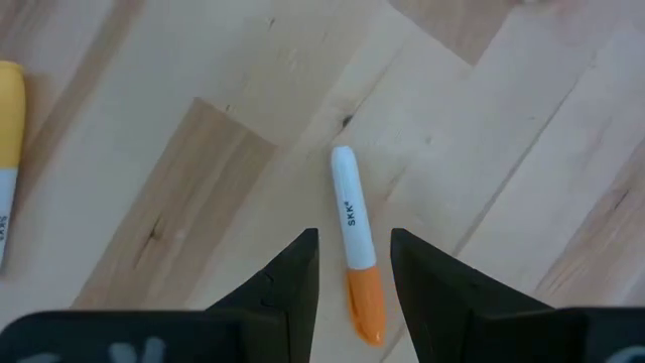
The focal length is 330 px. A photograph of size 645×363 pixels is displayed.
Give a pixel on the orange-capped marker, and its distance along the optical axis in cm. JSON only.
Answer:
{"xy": [355, 251], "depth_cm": 13.7}

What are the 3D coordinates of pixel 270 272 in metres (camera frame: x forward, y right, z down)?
(0.073, -0.012, 0.020)

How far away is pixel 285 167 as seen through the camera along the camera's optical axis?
13.7cm

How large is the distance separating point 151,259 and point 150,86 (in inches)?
2.80

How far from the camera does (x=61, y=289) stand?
0.14 m

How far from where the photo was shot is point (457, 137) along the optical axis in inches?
5.59

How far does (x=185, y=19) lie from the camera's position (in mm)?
126

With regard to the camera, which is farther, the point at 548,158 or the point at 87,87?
the point at 548,158

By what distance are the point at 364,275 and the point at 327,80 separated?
0.272 feet

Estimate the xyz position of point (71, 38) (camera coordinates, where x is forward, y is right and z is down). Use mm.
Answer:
(123, -96, -55)

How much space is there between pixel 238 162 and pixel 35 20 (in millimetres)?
90

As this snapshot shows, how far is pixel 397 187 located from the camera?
0.14 m

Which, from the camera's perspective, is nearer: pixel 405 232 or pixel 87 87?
pixel 405 232

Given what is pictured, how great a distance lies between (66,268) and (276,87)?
0.12m

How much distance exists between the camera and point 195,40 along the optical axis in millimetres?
127

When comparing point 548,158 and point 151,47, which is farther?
point 548,158

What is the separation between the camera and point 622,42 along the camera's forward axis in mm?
143

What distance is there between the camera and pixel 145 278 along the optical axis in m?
0.14
